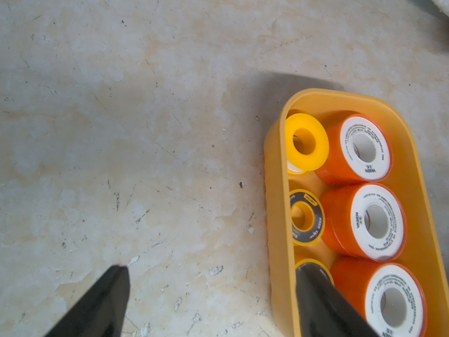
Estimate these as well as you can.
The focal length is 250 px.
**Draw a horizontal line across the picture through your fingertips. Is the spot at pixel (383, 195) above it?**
Yes.

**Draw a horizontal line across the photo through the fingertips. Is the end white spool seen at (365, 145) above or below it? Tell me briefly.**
The end white spool seen at (365, 145) appears above the fingertips in the photo.

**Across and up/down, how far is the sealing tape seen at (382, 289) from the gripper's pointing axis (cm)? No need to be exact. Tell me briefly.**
You'd move 15 centimetres to the right and 13 centimetres down.

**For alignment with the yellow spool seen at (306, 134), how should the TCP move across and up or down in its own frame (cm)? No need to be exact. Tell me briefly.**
Go 9 centimetres to the right and 3 centimetres down.

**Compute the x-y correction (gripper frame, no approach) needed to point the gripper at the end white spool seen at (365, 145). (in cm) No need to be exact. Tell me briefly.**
You'd move 17 centimetres to the right and 5 centimetres down.

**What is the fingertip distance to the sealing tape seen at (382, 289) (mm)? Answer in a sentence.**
The distance from the fingertips to the sealing tape seen at (382, 289) is 211 millimetres.

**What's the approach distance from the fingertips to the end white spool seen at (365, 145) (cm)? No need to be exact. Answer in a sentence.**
The axial distance from the jaws to the end white spool seen at (365, 145) is 18 centimetres.

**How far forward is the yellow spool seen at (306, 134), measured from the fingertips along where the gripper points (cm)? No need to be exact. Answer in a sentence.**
Moving straight along its axis, the tool tip reaches the level of the yellow spool seen at (306, 134) after 18 centimetres.

